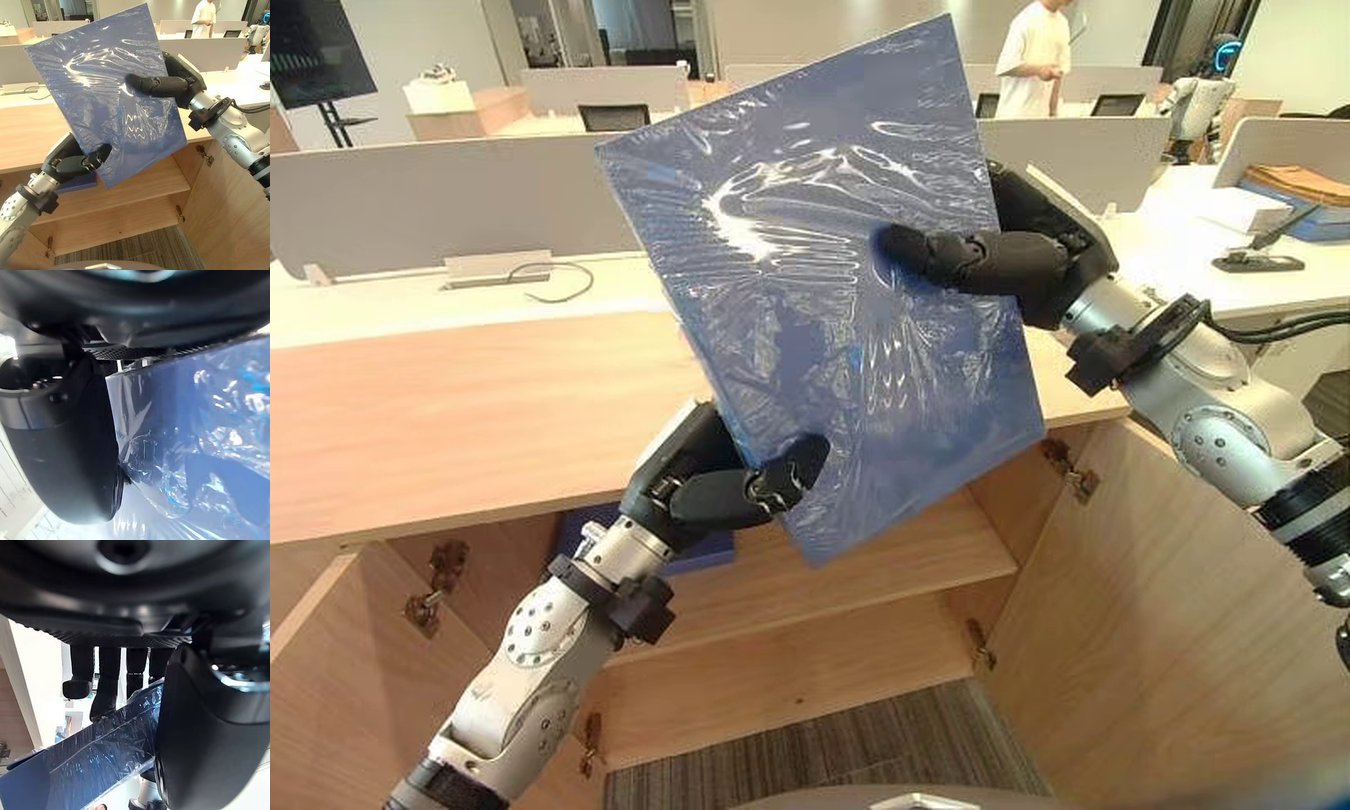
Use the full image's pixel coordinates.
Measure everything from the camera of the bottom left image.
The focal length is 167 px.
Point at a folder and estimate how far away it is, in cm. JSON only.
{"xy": [99, 758], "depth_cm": 9.5}
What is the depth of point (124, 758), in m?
0.095
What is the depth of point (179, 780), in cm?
6.1
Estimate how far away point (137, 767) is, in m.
0.093
